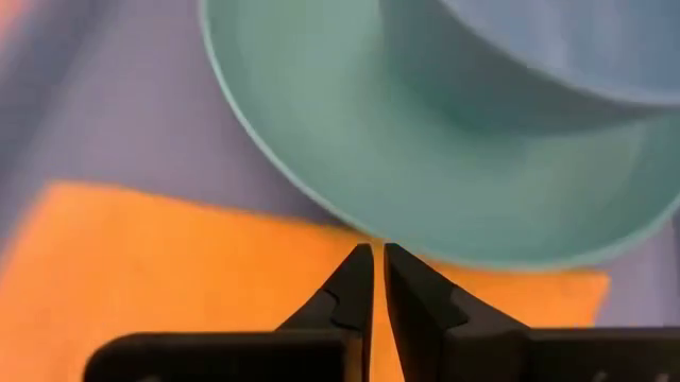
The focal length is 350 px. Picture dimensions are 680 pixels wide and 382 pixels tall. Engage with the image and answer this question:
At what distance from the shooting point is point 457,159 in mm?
176

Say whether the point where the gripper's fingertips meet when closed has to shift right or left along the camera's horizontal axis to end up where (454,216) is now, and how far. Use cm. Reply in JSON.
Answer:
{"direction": "right", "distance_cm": 4.3}

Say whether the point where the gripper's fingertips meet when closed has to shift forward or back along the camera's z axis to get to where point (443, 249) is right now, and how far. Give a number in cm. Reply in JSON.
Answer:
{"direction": "forward", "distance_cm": 3.0}

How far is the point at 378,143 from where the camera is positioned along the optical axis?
0.173m

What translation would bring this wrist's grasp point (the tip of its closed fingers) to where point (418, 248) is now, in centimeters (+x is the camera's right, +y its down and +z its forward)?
(1.9, 0.2, 2.2)

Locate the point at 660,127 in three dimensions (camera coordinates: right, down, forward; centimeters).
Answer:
(16.9, -3.6, 18.1)

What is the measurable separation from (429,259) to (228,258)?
0.085m

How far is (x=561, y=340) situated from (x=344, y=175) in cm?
13.2

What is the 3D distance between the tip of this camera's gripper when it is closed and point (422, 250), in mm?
31

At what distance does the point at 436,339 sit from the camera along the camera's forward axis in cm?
6.3

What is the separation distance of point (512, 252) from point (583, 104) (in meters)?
0.069

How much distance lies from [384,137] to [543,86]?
8.1cm

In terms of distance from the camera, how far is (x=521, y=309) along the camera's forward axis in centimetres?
14.8

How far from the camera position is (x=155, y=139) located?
15.9 cm

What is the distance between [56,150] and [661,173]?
28.4 centimetres

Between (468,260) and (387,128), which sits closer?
(468,260)

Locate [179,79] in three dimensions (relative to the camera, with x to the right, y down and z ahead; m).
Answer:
(-0.082, -0.058, 0.170)

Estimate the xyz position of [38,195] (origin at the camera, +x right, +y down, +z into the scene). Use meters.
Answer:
(-0.127, 0.000, 0.142)

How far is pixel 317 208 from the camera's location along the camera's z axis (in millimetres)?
160

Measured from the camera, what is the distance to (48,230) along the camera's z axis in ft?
0.449

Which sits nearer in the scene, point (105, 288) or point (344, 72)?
point (105, 288)

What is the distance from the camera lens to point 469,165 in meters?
0.176

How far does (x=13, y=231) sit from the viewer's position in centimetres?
13.6

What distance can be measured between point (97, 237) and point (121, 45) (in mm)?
99
